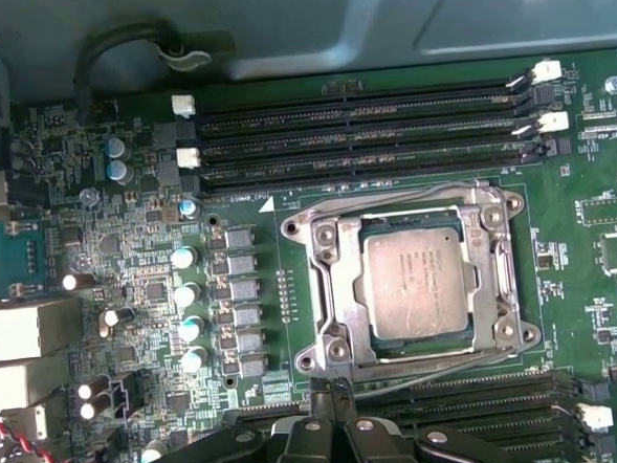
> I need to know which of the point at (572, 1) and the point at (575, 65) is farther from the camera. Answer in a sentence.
Comparing how far the point at (572, 1) and the point at (575, 65) are from the camera, the farther is the point at (575, 65).
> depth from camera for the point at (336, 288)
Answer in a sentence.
The distance between the camera and the point at (336, 288) comes out to 6.5 inches.
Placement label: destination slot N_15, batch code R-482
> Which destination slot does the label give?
The label gives destination slot N_15.
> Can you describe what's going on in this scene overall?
A green computer circuit board is seen from above, with a square processor held in a metal frame and long black slots above and below it. Small electronic parts and metal ports crowd the left side, and a dark gripper reaches in from the bottom edge.
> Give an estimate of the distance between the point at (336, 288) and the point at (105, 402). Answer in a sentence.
In the real scene, the point at (336, 288) and the point at (105, 402) are separated by 3.9 inches, point to point.
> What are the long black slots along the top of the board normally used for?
They hold memory modules and connect them to the board.
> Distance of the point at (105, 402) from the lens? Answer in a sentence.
The camera sees the point at (105, 402) at a depth of 6.2 inches.
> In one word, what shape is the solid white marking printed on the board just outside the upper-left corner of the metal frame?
Triangle
